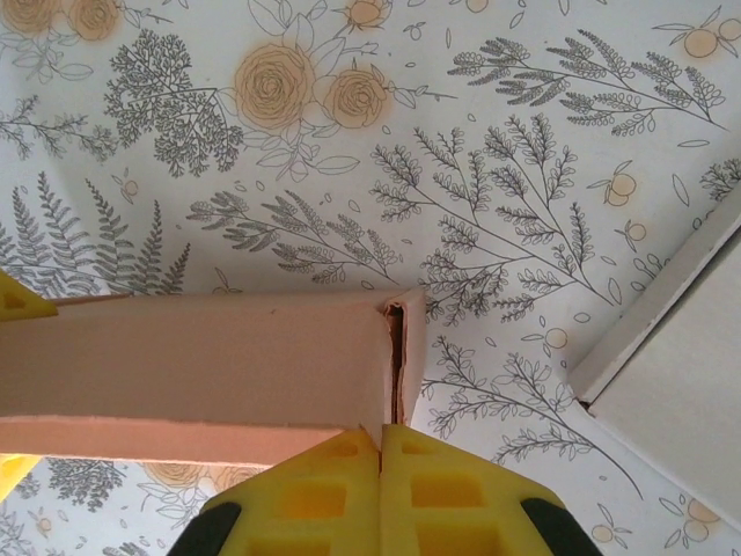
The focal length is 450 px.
(1) Relative move from jaws to the paper box at <217, 379>? Reply in plain English.
Solution: 3.9 centimetres to the left, 0.4 centimetres up and 1.9 centimetres forward, relative to the hand.
